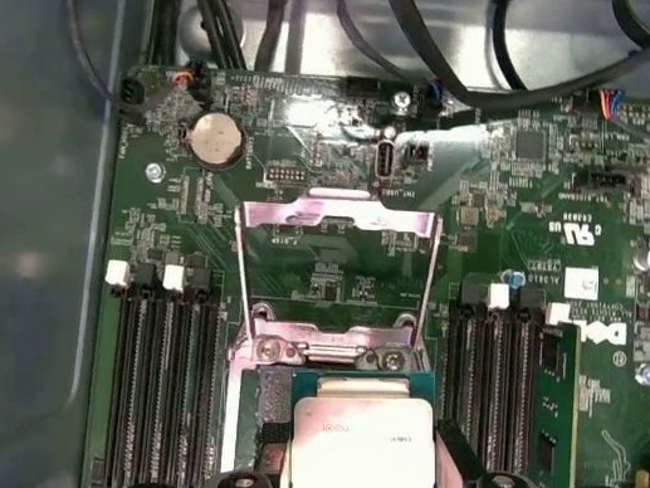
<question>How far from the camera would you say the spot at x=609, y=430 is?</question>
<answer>about 186 mm</answer>
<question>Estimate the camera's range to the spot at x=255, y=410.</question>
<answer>about 187 mm</answer>
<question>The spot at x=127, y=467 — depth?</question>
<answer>about 188 mm</answer>
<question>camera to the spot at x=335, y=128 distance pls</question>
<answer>about 197 mm</answer>
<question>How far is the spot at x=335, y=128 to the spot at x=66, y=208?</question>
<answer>about 102 mm</answer>
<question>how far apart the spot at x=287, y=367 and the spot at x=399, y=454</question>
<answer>about 53 mm</answer>
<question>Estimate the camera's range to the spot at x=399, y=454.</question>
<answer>about 148 mm</answer>
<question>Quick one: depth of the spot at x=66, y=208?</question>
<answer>about 171 mm</answer>
